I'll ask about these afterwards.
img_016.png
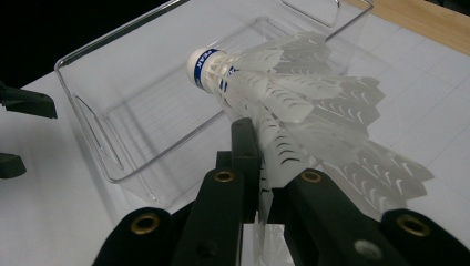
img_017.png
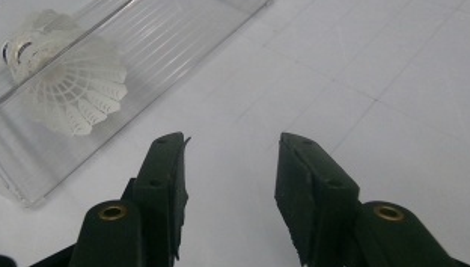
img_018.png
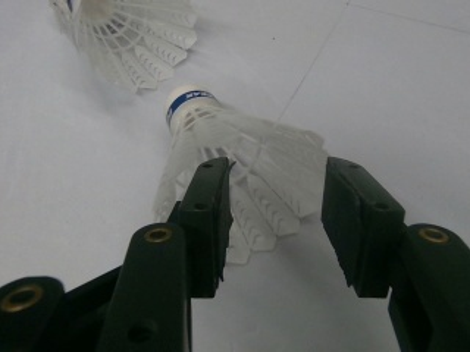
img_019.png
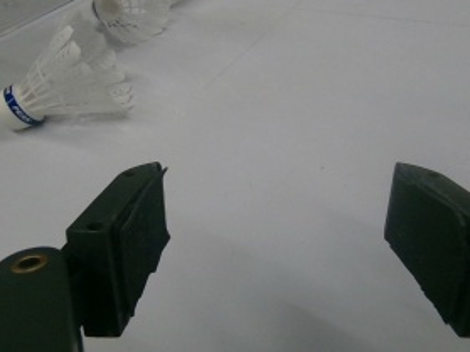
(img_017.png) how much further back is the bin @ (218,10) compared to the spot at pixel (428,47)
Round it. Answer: approximately 5 centimetres
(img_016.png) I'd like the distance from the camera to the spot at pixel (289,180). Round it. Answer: approximately 7 centimetres
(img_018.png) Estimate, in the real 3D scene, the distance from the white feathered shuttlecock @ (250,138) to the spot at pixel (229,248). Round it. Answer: approximately 5 centimetres
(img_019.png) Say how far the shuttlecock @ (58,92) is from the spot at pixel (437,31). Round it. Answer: approximately 26 centimetres
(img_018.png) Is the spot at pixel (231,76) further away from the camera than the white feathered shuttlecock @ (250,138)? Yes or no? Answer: yes
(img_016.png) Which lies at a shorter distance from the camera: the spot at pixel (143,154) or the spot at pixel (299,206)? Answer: the spot at pixel (299,206)
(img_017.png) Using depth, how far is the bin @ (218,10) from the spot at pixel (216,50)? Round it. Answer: approximately 5 centimetres
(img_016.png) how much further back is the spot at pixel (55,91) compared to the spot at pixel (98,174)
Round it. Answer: approximately 7 centimetres
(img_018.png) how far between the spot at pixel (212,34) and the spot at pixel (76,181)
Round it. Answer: approximately 11 centimetres
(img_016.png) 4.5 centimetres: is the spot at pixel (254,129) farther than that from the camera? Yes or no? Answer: yes
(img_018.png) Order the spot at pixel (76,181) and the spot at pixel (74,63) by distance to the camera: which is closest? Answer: the spot at pixel (76,181)
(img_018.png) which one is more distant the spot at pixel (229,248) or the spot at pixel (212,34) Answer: the spot at pixel (212,34)
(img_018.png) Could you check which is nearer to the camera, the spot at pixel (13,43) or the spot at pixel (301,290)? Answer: the spot at pixel (301,290)
